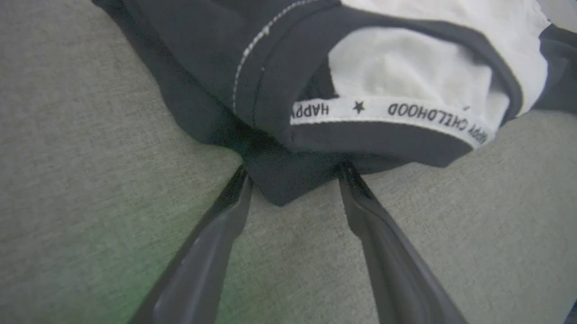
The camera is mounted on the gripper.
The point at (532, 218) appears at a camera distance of 15 cm.
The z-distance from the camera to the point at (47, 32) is 9 cm.
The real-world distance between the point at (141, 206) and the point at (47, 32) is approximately 9 cm.
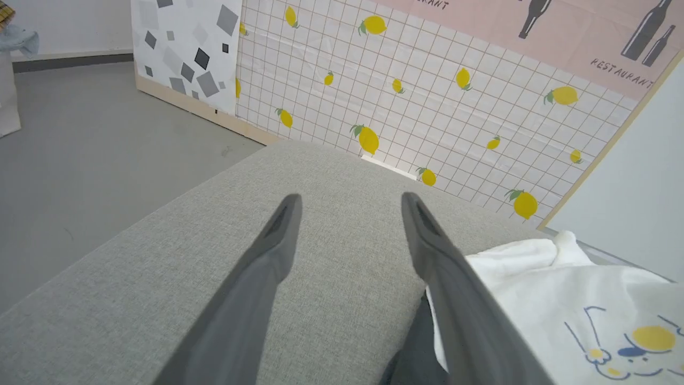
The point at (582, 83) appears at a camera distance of 71 cm.
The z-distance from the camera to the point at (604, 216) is 101 cm.
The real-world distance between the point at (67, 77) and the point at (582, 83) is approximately 209 cm.
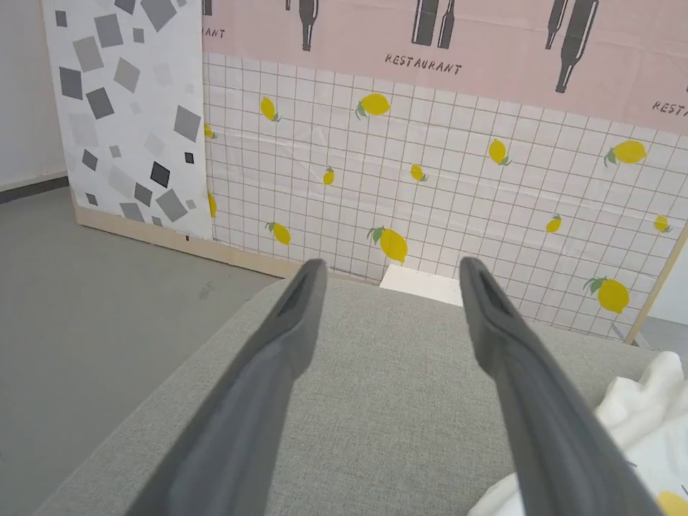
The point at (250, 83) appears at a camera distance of 93 cm.
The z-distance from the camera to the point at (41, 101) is 147 cm.
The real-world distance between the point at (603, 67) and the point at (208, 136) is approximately 100 cm.
